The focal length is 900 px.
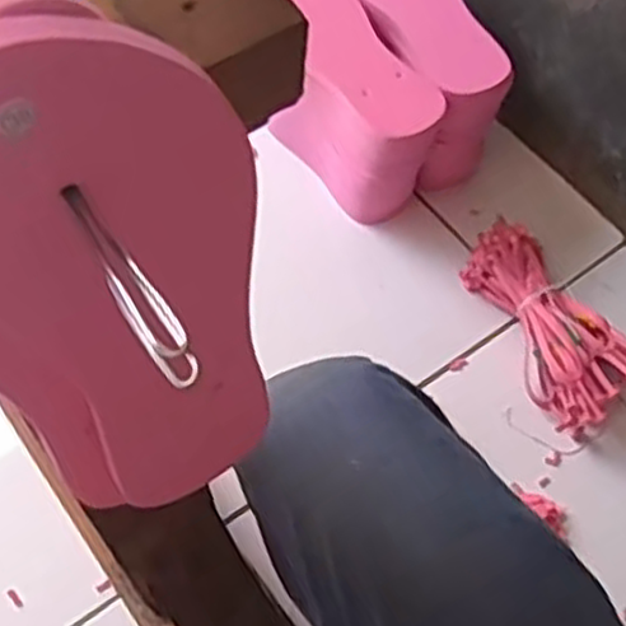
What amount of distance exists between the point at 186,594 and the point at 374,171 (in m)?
0.444

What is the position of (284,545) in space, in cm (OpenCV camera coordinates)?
(-1.5, 12.5, 48.3)

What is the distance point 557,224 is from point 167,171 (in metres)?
0.704

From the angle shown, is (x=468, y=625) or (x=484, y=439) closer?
(x=468, y=625)

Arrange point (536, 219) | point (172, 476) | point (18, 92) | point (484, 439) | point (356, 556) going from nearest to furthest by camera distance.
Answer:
point (18, 92)
point (172, 476)
point (356, 556)
point (484, 439)
point (536, 219)

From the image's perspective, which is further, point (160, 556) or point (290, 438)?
point (160, 556)

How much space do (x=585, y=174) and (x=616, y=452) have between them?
28.9 centimetres

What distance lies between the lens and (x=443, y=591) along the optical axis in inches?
17.02

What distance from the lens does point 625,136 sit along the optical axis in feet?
2.778

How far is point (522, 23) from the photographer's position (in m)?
0.884

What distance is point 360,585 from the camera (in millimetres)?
455

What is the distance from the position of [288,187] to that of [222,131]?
0.689 metres

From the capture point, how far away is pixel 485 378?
0.848 metres

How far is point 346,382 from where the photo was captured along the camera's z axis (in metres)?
0.490

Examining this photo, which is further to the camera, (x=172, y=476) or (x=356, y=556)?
(x=356, y=556)

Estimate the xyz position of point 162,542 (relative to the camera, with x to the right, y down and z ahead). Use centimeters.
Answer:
(-9.1, 13.8, 54.2)

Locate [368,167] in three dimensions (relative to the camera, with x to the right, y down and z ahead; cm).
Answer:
(5.2, -13.7, 84.7)

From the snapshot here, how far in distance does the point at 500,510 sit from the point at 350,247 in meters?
0.504

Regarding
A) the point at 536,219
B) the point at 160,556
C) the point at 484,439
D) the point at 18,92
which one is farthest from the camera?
the point at 536,219

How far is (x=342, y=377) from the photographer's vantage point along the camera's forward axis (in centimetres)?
49.2

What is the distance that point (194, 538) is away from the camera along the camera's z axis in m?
0.546

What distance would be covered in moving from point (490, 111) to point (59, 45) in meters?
0.667

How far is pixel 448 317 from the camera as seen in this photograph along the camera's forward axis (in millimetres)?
908
